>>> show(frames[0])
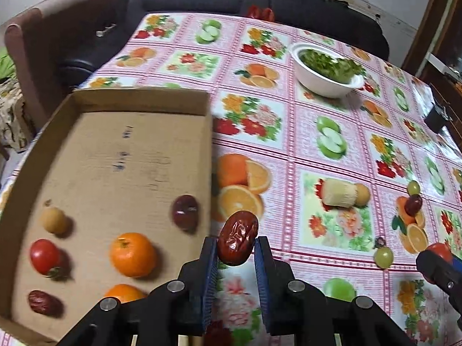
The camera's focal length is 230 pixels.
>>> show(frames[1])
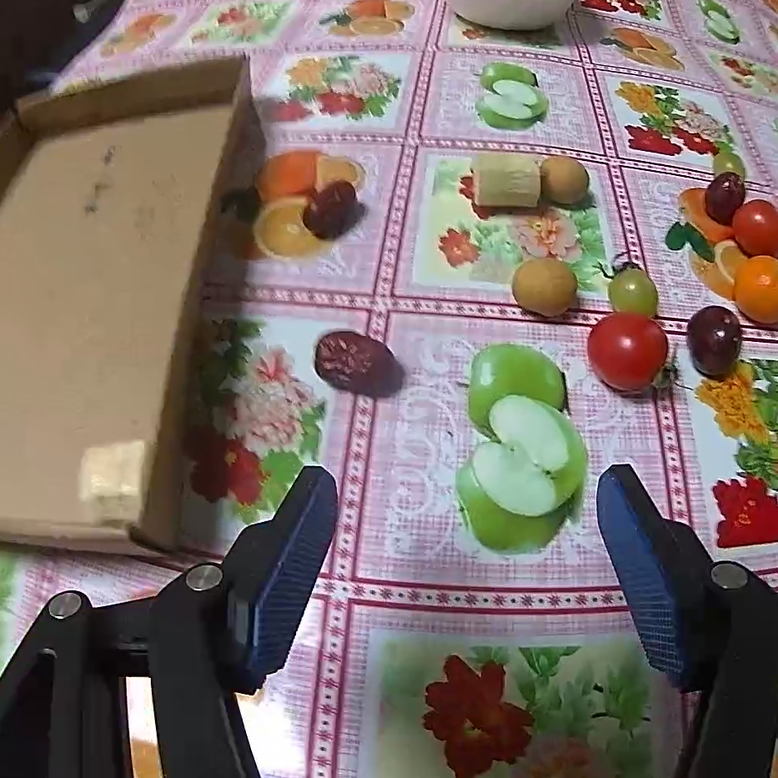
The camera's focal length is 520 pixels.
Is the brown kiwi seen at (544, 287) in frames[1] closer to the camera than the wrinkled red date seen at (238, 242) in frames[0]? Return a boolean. False
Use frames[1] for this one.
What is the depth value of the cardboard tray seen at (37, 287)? 20.6 cm.
